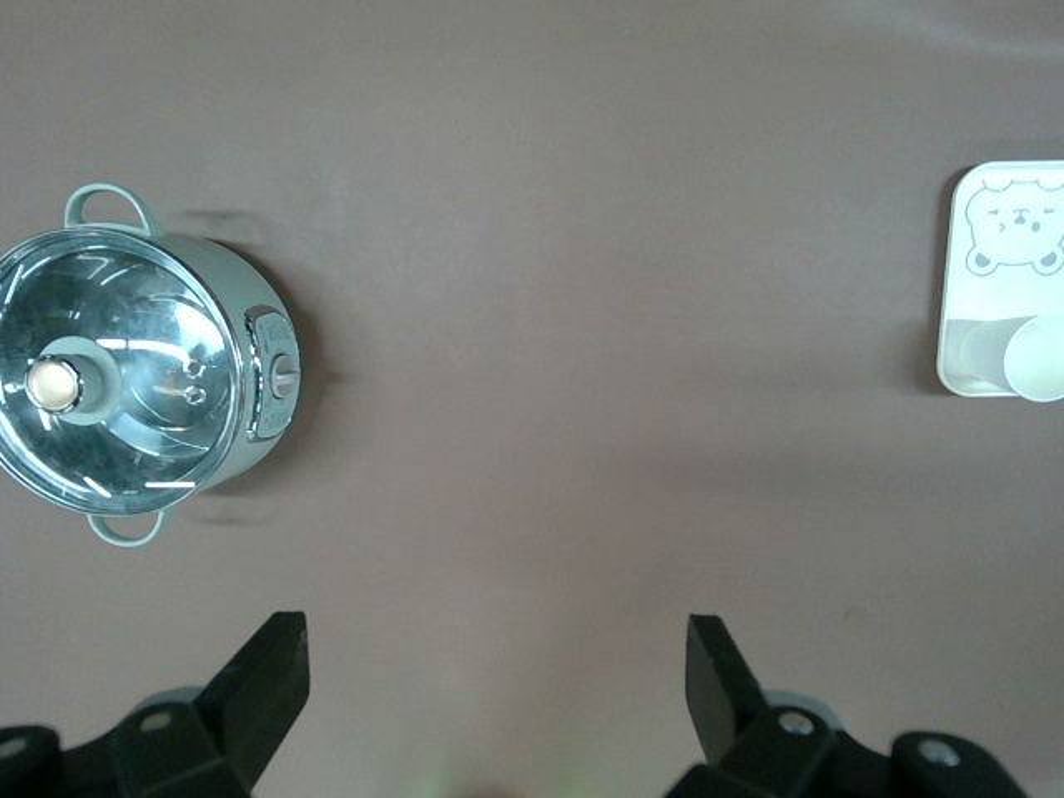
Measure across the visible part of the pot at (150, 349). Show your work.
Actual size ≈ 26.4 cm
Edges: (40, 494), (212, 243)
Size in the image = sqrt((212 - 40)^2 + (494 - 243)^2) = 304 px
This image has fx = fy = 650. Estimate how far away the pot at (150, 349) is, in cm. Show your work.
Depth = focal length * actual size / size in the image = 650 * 26.4 / 304 = 56.4 cm
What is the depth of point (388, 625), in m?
0.707
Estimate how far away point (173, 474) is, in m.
0.592
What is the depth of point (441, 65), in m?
0.608
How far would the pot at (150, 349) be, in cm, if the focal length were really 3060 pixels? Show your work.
Depth = focal length * actual size / size in the image = 3060 * 26.4 / 304 = 265.7 cm
